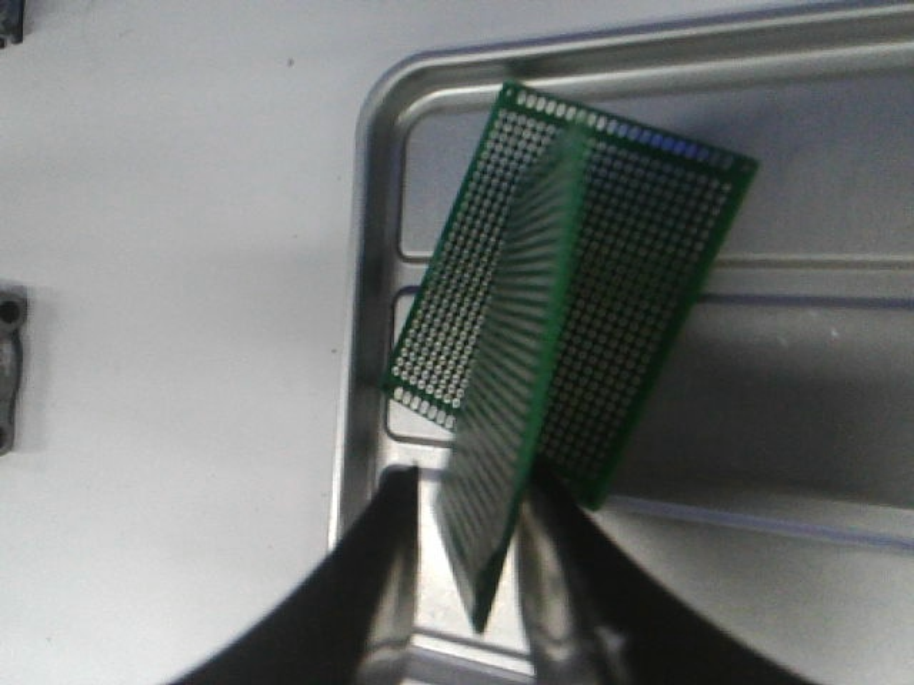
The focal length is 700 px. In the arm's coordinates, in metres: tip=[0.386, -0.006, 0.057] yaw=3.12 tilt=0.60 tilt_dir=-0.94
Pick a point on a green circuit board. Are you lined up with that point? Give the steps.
Green circuit board: pixel (521, 387)
Going straight down, the gripper lands at: (470, 519)
Gap right in the picture ≈ 0.012 m
Gap up in the picture ≈ 0.021 m
Picture right, in the arm's axes = (cos(yaw), sin(yaw)) = (cos(3.12), sin(3.12)) = (-1.000, 0.022)
Picture up, in the arm's axes = (-sin(yaw), cos(yaw)) = (-0.022, -1.000)
Move = gap right × picture right + gap up × picture up = 0.012 × (-1.000, 0.022) + 0.021 × (-0.022, -1.000) = (-0.012, -0.021) m
Target = tip + move = (0.386, -0.006) + (-0.012, -0.021) = (0.374, -0.027) m
Distance to move = √((-0.012)² + (-0.021)²) = 0.024 m
Lined up (within 0.02 m)? 0.024 ≥ 0.02, so no
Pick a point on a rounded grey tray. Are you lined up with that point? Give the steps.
Rounded grey tray: pixel (374, 171)
Going straight down, the gripper lands at: (470, 519)
Gap right in the picture ≈ -0.041 m
Gap up in the picture ≈ 0.078 m
Picture right, in the arm's axes = (cos(yaw), sin(yaw)) = (cos(3.12), sin(3.12)) = (-1.000, 0.022)
Picture up, in the arm's axes = (-sin(yaw), cos(yaw)) = (-0.022, -1.000)
Move = gap right × picture right + gap up × picture up = -0.041 × (-1.000, 0.022) + 0.078 × (-0.022, -1.000) = (0.039, -0.079) m
Target = tip + move = (0.386, -0.006) + (0.039, -0.079) = (0.425, -0.085) m
Distance to move = √(0.039² + (-0.079)²) = 0.088 m
Lined up (within 0.02 m)? 0.088 ≥ 0.02, so no
